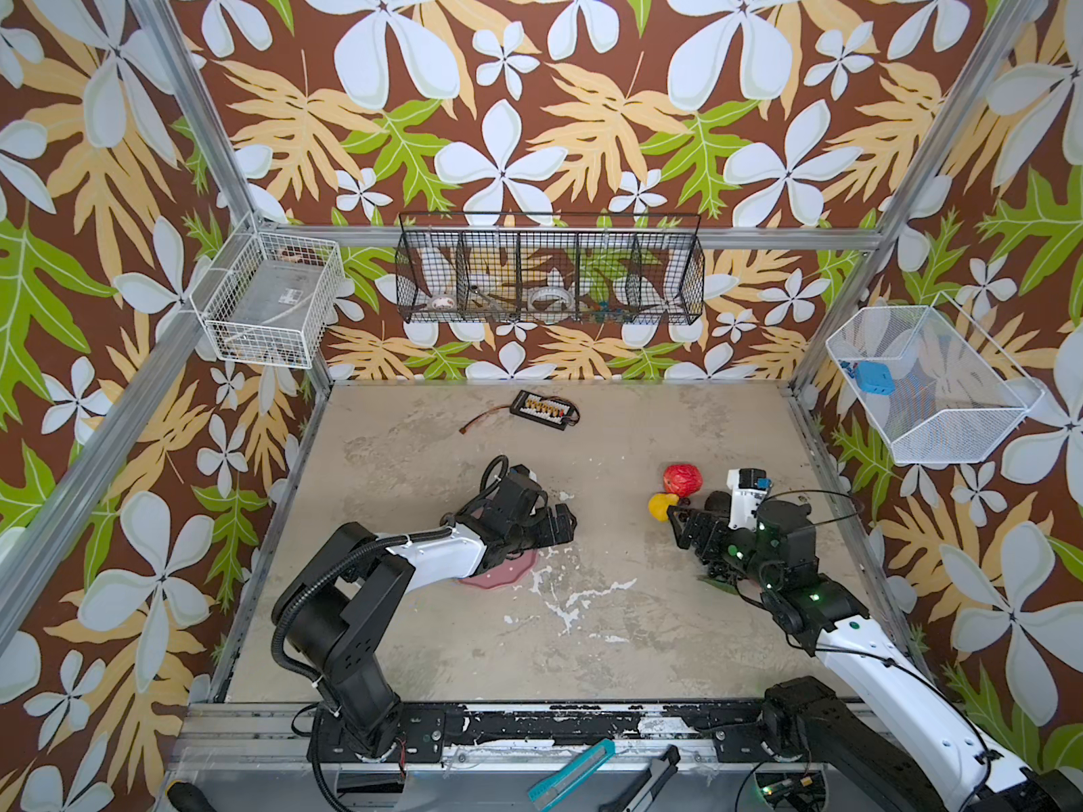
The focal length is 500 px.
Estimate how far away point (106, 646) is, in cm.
62.6
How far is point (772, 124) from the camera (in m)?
0.81
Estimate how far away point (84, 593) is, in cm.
59.2
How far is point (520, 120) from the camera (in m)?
0.80
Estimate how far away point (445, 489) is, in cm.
103.6
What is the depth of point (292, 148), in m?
0.84
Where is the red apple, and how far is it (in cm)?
(685, 480), 98.1 cm
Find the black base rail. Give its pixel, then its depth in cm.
(577, 731), 76.7 cm
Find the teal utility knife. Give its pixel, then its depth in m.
(559, 783), 0.712 m
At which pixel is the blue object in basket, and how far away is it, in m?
(872, 377), 0.872 m
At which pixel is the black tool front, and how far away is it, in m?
(659, 771), 0.721 m
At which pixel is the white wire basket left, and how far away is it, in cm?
(264, 299), 86.6 cm
